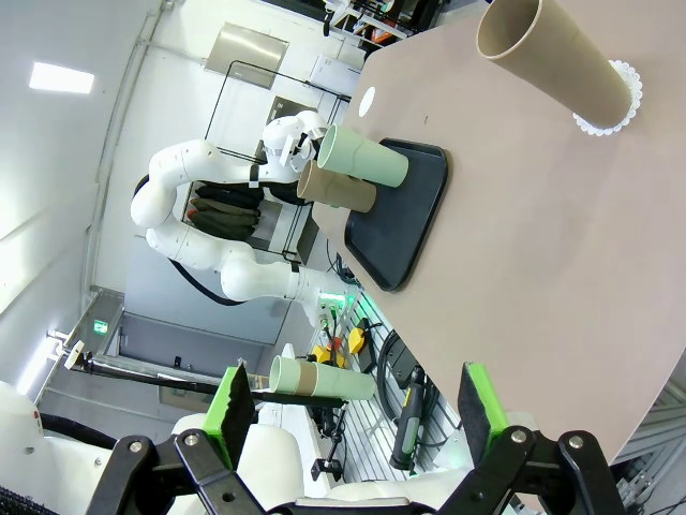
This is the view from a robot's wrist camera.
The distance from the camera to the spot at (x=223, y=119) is 4.1 m.
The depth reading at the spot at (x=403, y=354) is 0.8 m.
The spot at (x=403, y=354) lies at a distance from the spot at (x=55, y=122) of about 3.4 m.
